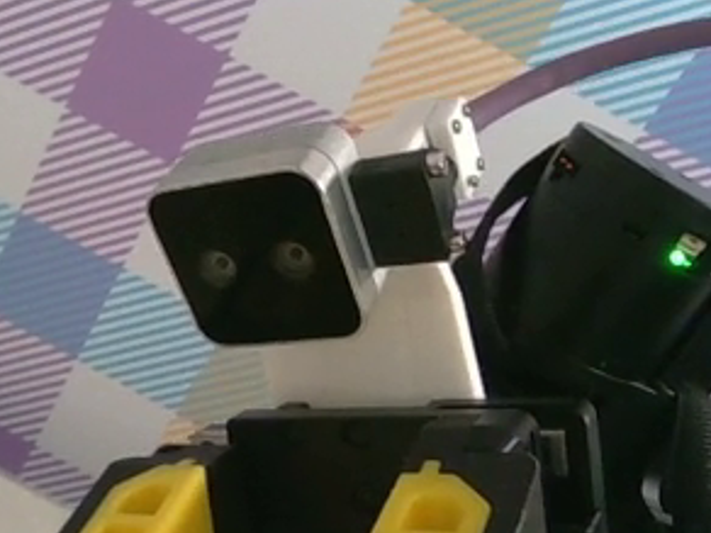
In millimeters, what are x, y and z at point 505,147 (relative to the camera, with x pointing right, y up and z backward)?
(99, 80, -665)

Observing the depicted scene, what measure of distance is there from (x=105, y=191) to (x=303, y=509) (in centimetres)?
51.2

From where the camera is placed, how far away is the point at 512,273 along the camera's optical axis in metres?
0.271

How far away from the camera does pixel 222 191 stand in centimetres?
19.3

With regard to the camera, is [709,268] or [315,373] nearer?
[315,373]

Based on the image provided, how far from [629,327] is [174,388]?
51.9cm

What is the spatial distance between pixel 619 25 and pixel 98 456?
496mm

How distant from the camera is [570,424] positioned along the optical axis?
0.203m

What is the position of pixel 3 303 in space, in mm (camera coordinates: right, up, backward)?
(-272, -28, -713)

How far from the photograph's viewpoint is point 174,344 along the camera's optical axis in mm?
718

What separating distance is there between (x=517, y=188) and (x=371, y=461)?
0.353 ft

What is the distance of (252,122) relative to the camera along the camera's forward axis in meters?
0.664

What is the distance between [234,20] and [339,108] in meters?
0.092

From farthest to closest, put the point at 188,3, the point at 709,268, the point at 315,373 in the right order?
1. the point at 188,3
2. the point at 709,268
3. the point at 315,373

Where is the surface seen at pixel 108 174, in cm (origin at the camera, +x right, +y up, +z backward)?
(-17.9, 6.7, -67.9)

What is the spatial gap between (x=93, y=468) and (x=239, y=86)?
33.2 cm

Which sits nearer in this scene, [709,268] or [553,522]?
[553,522]

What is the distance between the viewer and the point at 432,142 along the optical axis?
0.672ft

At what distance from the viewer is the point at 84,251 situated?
697 millimetres

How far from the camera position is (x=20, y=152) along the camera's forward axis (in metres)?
0.677

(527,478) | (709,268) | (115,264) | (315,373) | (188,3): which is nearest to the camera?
(527,478)

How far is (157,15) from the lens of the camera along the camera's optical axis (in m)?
0.644

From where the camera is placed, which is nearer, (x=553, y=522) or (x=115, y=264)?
(x=553, y=522)
